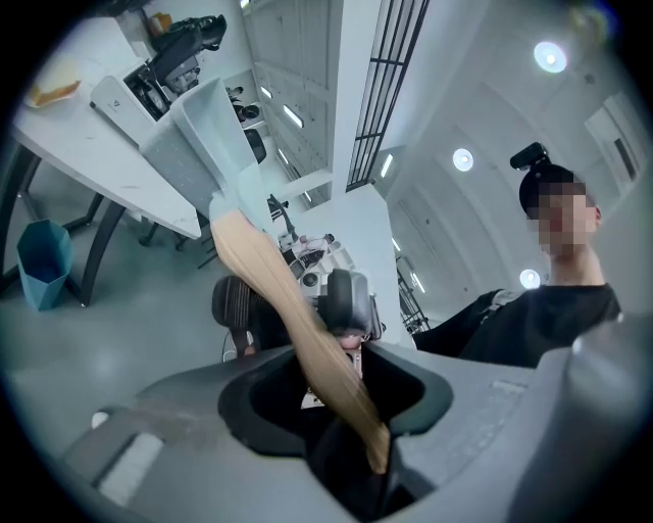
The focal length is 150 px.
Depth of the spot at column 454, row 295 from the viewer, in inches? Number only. 202.8
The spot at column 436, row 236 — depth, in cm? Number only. 494.0
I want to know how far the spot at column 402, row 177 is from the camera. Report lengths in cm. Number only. 442.5
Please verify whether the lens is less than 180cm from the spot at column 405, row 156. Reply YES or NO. NO
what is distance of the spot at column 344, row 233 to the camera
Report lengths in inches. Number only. 148.5
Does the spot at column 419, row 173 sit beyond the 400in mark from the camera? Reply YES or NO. NO
